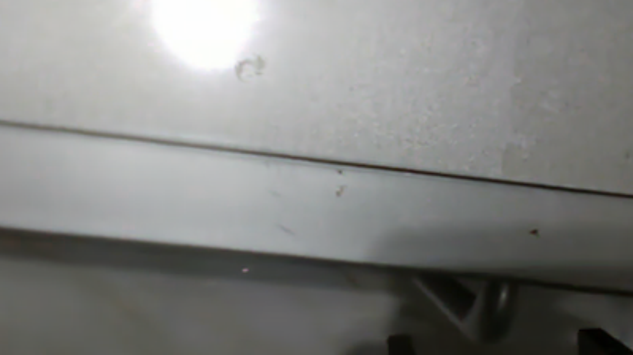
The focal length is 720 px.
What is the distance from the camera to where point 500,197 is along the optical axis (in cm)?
17.1

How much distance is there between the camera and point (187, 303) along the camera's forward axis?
43.5cm

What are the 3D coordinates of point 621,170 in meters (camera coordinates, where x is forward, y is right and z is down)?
(0.171, 0.075, -0.002)

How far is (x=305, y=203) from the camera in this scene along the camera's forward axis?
0.561 feet

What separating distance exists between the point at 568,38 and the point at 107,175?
114 millimetres

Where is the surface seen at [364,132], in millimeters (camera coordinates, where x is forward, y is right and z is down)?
(170, 11, -11)

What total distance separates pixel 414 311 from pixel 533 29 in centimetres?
29.4

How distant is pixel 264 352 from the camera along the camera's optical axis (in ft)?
1.433

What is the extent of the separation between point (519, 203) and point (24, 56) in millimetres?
120

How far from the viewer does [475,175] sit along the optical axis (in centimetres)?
17.1

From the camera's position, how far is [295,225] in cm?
17.1

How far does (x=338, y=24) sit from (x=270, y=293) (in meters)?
0.290

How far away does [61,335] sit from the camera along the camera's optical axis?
0.433 meters

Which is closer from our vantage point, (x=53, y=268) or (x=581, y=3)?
(x=581, y=3)

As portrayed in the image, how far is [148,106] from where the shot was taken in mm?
169

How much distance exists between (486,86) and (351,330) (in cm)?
29.3

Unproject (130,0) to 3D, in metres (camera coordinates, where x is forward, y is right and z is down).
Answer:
(0.168, -0.042, -0.040)

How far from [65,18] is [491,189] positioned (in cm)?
10.6

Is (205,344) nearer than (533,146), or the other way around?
(533,146)

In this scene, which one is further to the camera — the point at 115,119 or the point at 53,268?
the point at 53,268

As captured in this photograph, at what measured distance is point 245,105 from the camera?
0.169 meters
